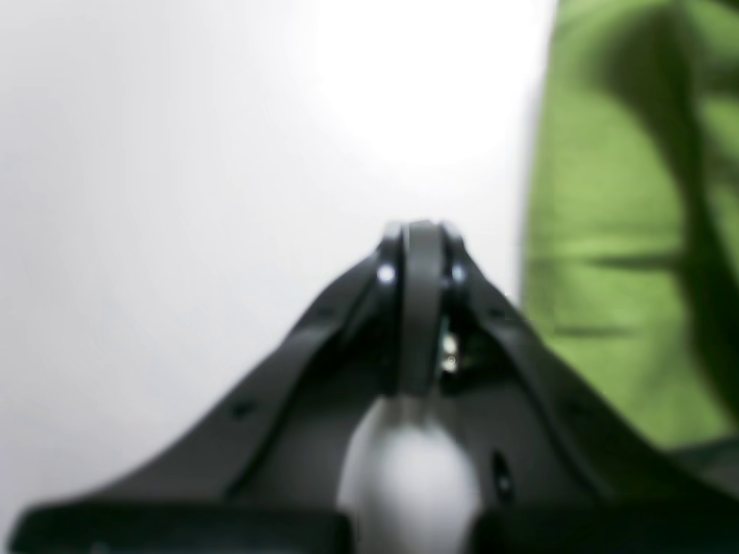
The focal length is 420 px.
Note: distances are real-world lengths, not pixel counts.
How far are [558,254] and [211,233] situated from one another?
0.352 feet

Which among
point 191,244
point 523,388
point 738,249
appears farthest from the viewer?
point 191,244

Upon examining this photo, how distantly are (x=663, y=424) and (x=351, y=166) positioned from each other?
0.118 meters

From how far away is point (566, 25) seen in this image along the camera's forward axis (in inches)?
4.28

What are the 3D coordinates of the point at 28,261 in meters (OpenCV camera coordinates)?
(-0.118, -0.005, 0.158)

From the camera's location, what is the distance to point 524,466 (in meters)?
0.066

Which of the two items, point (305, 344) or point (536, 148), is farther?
point (536, 148)

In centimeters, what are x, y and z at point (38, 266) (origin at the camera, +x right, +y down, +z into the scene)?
(-11.4, -0.3, 15.7)

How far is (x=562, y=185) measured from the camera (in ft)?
0.368

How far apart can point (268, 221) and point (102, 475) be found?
0.356 ft

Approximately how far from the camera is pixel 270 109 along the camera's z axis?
133mm

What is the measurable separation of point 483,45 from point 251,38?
7.1cm

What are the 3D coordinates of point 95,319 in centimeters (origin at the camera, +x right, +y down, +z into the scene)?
(-9.3, 1.5, 15.3)

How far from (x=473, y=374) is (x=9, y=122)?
0.178 m

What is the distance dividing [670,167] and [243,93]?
0.128 metres

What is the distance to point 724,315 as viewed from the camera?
0.108m

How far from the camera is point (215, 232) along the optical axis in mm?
140

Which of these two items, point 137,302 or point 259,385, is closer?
point 259,385

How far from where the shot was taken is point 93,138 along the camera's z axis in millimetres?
149

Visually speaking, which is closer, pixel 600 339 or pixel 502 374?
pixel 502 374

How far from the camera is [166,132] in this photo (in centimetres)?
14.3

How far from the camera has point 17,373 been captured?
0.530 ft

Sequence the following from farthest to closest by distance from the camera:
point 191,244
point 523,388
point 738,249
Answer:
point 191,244 → point 738,249 → point 523,388
